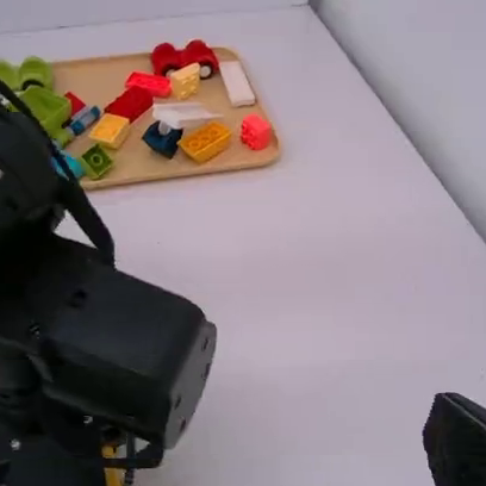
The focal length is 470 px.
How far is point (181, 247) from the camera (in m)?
0.50
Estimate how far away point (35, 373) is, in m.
0.22
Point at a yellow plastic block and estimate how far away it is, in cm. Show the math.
Location: (209, 141)
Opposite edges: (187, 153), (227, 130)
Size in the image = √((227 − 187)² + (153 − 130)²) = 46 px
Actual size ≈ 5.9 cm
Distance from the camera = focal length × actual size ÷ size in the image = 470 × 5.9 ÷ 46 = 60.3 cm
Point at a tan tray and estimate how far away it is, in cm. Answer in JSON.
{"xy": [95, 81], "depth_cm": 67.2}
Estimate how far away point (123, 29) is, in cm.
77.4
